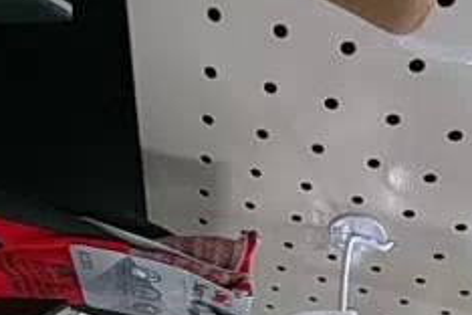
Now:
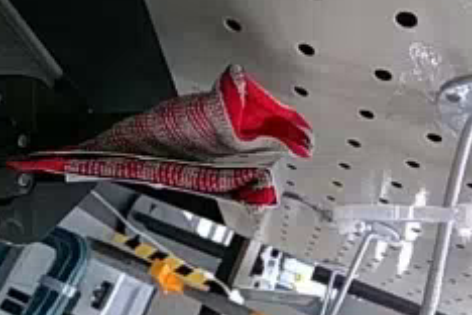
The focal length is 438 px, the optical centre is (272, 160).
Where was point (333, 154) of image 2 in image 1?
[267, 280]
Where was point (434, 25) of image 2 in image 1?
[321, 189]
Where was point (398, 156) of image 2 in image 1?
[311, 275]
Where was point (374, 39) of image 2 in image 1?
[290, 198]
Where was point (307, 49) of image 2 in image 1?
[250, 205]
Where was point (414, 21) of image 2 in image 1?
[310, 187]
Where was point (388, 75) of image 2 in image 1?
[299, 218]
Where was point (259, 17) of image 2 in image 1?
[222, 187]
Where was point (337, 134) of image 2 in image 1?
[269, 262]
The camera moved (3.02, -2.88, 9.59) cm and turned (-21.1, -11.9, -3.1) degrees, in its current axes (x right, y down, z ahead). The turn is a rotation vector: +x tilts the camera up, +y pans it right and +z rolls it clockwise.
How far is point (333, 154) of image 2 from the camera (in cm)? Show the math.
In image 1: (267, 280)
Lens distortion: small
With the camera's turn undone = (267, 280) rotated by (21.1, 11.9, 3.1) degrees = (357, 118)
Parallax in y = 118 - 154 = -36 px
Pixels from centre = 118 - 160 = -42 px
Depth = (focal length * move down - pixels from centre * move ahead) / parallax = (438 * (-2.88) - (-42) * 9.59) / (-36) = (-1261.44 - (-402.78)) / (-36) = -858.66 / (-36) = 23.9 cm
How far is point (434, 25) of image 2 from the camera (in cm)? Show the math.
In image 1: (321, 189)
Lens distortion: small
With the camera's turn undone = (321, 189) rotated by (21.1, 11.9, 3.1) degrees = (425, 26)
Parallax in x = 425 - 434 = -9 px, too small to triangulate
Depth by eye: about 12.7 cm
